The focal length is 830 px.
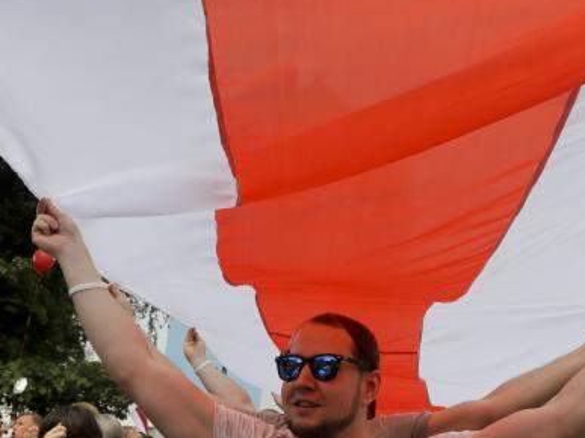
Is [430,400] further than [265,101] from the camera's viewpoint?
Yes

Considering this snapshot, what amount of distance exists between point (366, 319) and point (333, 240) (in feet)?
1.99

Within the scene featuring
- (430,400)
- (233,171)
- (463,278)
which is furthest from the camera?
(430,400)

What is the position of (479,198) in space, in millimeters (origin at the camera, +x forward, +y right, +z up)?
(2921, 677, 73)

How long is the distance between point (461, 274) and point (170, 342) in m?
15.2

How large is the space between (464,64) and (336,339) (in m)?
0.86

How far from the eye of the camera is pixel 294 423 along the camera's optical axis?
2281 mm

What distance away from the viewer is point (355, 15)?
7.27 ft

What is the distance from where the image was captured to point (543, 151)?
2759 millimetres

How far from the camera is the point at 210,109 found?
8.27 feet

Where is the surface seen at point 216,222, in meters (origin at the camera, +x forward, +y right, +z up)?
(3.04, -0.26, -0.01)

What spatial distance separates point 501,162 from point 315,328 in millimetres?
895

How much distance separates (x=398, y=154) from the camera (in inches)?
103

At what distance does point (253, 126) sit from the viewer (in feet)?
8.27

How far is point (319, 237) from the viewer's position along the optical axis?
10.1ft

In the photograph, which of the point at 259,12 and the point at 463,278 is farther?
the point at 463,278

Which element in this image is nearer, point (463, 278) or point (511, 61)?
point (511, 61)

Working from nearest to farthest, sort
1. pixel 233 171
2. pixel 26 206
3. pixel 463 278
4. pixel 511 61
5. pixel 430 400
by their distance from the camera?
pixel 511 61, pixel 233 171, pixel 463 278, pixel 430 400, pixel 26 206

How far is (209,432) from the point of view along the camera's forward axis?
2395 mm

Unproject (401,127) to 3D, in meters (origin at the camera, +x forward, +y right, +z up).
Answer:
(2.47, 0.33, 0.28)

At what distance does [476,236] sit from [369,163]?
0.66 meters

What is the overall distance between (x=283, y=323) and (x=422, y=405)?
3.68ft

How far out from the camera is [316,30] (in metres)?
2.28
